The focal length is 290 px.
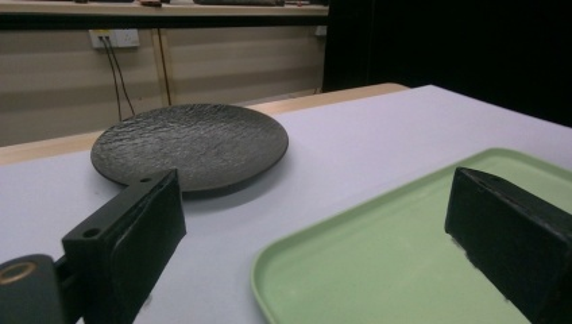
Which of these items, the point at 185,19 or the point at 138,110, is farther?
the point at 138,110

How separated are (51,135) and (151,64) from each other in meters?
0.501

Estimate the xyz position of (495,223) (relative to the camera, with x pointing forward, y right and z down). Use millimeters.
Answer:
(74, 53, 15)

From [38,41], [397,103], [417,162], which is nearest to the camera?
[417,162]

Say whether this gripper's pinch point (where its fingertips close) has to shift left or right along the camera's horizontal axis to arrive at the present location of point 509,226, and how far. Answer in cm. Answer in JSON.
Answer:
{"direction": "right", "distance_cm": 4.4}

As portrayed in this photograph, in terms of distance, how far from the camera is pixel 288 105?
55.4 centimetres

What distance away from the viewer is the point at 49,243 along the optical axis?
0.218m

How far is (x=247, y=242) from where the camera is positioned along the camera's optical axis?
0.758ft

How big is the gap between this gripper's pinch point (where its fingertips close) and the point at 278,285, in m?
0.110

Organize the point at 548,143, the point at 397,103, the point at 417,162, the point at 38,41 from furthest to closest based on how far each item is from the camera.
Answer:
the point at 38,41, the point at 397,103, the point at 548,143, the point at 417,162

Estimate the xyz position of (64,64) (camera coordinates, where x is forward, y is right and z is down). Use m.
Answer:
(1.116, -0.854, -0.377)

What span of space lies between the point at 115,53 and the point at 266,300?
135.0cm

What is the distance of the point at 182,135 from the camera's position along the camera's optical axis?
0.364 metres

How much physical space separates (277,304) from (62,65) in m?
1.345

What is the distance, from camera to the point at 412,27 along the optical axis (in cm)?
129.2

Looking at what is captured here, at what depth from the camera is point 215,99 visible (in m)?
1.579

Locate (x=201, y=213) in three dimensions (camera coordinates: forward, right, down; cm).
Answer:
(25.5, -7.4, 4.5)

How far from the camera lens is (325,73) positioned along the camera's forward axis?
1.518 metres

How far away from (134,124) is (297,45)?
1.574m

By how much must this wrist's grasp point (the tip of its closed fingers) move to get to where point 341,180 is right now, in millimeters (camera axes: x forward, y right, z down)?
(198, 50, 12)

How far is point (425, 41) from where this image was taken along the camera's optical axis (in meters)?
1.247

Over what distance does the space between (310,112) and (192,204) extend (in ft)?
0.875

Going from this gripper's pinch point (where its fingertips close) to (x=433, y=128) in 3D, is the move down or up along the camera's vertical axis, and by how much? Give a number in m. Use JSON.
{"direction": "up", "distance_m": 0.058}

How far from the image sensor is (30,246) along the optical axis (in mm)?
215

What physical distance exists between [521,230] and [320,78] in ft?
6.690

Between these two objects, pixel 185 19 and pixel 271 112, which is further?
pixel 185 19
